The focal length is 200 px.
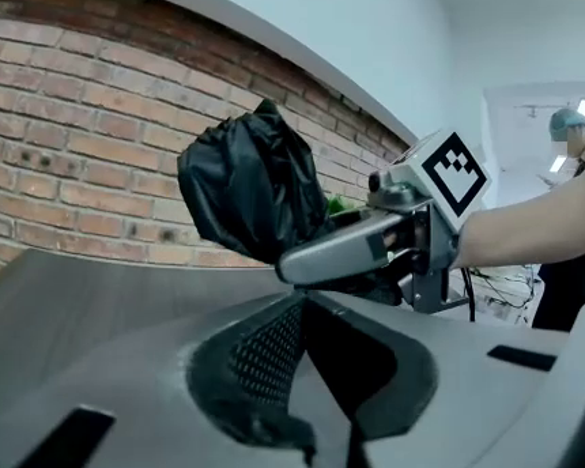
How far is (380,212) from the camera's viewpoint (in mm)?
159

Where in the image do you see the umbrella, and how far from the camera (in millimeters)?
(253, 189), 136 millimeters

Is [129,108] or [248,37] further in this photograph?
[248,37]

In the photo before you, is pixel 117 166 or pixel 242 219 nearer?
pixel 242 219

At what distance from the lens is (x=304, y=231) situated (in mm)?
152

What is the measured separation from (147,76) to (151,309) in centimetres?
53.7

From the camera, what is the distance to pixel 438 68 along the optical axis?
0.89 metres

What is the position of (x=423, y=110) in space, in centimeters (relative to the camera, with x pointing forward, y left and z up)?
(84.2, -70.7, 63.6)

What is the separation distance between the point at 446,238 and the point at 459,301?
8.2 cm

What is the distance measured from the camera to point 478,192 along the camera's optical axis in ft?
0.41

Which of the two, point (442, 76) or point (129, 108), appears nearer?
point (129, 108)

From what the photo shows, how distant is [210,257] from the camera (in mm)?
599

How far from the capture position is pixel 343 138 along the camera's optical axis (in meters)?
0.76

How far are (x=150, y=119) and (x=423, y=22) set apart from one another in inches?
63.21

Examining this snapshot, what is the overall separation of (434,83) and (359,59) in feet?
2.61

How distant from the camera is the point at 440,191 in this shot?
124 mm

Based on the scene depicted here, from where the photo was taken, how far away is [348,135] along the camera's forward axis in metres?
0.77

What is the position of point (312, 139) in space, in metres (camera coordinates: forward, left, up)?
(0.681, -0.069, 0.338)
